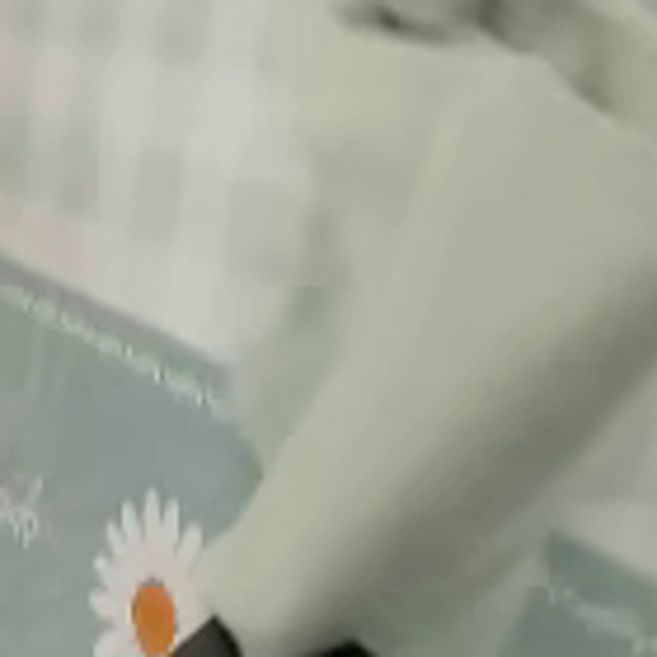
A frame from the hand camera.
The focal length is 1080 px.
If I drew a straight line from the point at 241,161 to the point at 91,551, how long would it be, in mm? Straight line: 234mm.
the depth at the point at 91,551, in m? 0.58m or so.
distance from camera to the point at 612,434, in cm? I'd say 35cm.
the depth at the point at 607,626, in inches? Looks like 14in.
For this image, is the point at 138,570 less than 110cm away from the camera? Yes
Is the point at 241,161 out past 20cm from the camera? Yes
